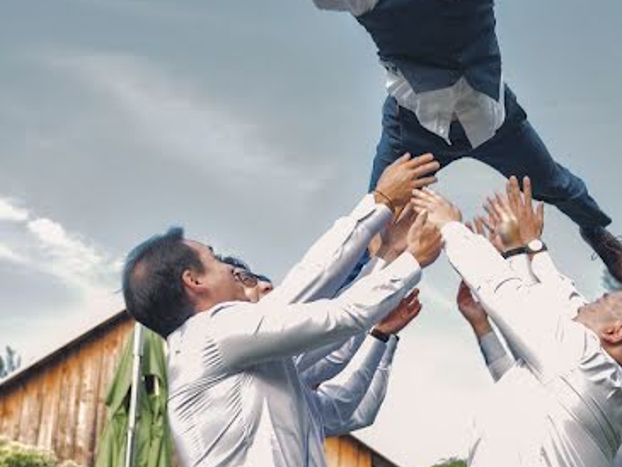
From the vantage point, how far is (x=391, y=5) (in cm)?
329

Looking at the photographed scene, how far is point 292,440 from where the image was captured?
3.01 m

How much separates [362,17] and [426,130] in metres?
0.54

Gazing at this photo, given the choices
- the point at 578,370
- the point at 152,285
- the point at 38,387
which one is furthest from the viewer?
the point at 38,387

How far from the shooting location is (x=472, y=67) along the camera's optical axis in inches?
137

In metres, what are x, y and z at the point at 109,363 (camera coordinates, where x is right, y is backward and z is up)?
(-2.64, -16.53, -1.73)

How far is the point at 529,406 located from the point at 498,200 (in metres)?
0.84

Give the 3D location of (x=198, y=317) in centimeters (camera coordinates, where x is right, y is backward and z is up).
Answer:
(-28, -311, -21)

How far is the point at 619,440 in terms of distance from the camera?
279 cm

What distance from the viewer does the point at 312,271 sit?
3.18 m

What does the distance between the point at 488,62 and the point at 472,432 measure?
3.79 feet

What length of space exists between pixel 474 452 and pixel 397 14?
122 centimetres

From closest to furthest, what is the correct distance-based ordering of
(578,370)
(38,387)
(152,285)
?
(578,370) < (152,285) < (38,387)

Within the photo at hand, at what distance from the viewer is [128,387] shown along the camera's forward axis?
969 cm

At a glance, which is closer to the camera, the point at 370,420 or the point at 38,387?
the point at 370,420

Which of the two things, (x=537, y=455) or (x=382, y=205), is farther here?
(x=382, y=205)

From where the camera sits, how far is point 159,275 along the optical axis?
3242 mm

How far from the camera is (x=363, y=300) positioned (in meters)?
2.97

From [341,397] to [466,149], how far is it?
35.5 inches

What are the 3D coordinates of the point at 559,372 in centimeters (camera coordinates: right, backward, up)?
(57, -270, -32)

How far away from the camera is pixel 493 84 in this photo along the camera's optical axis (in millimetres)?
3539

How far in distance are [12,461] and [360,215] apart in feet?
16.2

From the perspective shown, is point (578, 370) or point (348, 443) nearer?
point (578, 370)
